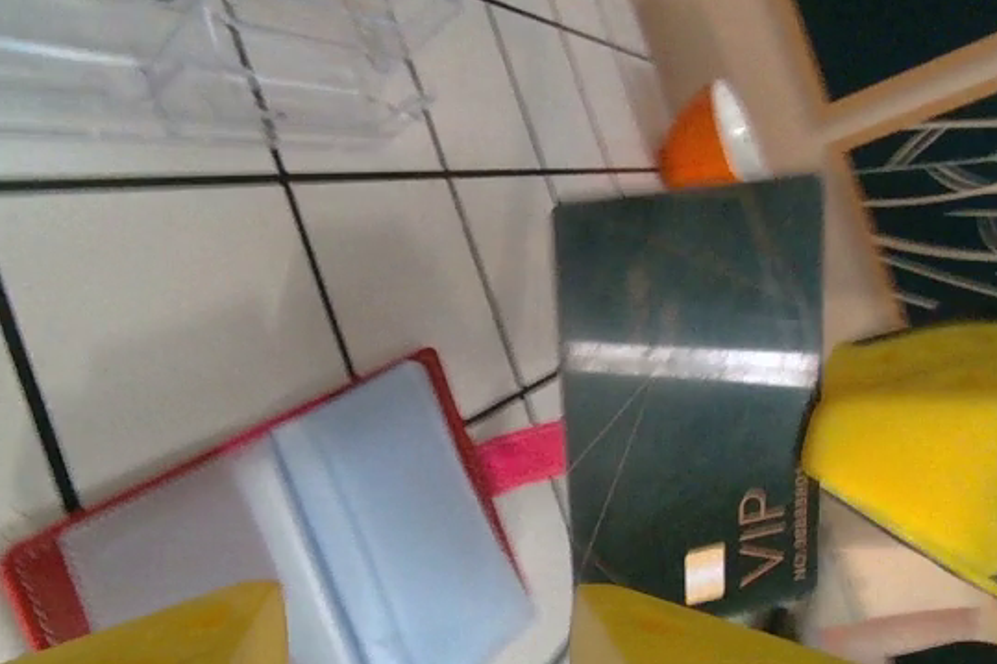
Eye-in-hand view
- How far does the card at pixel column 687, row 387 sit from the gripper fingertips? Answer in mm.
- ~68 mm
